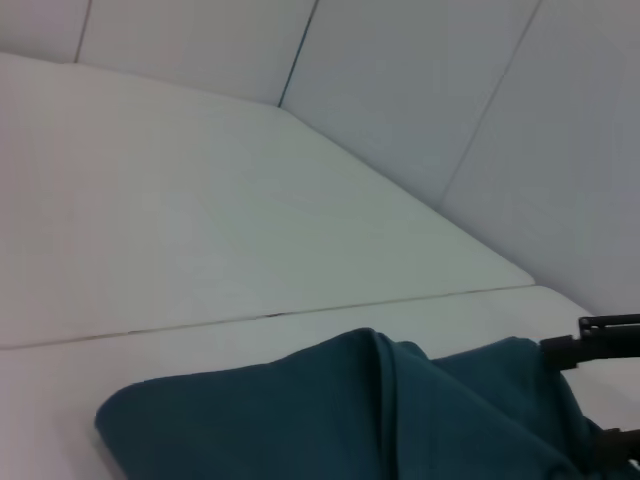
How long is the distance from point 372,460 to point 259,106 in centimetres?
83.7

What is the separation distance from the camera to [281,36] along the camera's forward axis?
107.6cm

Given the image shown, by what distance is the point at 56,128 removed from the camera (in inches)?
25.07

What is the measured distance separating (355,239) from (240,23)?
1.689ft

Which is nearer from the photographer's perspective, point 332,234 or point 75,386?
point 75,386

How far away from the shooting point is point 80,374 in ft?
1.09

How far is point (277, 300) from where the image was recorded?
0.49m

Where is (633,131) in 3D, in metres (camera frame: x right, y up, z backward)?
(0.383, 0.135, -0.737)

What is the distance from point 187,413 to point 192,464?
0.03 metres

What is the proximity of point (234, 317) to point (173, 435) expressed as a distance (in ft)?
0.46

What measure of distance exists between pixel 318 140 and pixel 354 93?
0.10 m

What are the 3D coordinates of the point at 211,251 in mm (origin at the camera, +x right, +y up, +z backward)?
(-87, -6, -521)

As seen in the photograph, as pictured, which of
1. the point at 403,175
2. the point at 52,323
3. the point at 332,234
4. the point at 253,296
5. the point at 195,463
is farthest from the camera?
the point at 403,175

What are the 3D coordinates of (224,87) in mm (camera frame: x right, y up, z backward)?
(-153, 272, -1056)

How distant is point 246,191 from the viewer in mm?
687

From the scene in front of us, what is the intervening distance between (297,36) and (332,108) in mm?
151

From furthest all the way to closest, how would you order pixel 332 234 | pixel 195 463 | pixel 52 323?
pixel 332 234
pixel 52 323
pixel 195 463

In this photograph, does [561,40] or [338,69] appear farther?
[338,69]

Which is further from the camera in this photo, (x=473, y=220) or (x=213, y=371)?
(x=473, y=220)

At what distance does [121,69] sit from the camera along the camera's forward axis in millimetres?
921

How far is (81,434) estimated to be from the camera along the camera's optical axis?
29.7 cm

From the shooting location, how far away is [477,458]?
0.38 m

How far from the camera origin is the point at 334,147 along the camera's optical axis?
3.396 ft
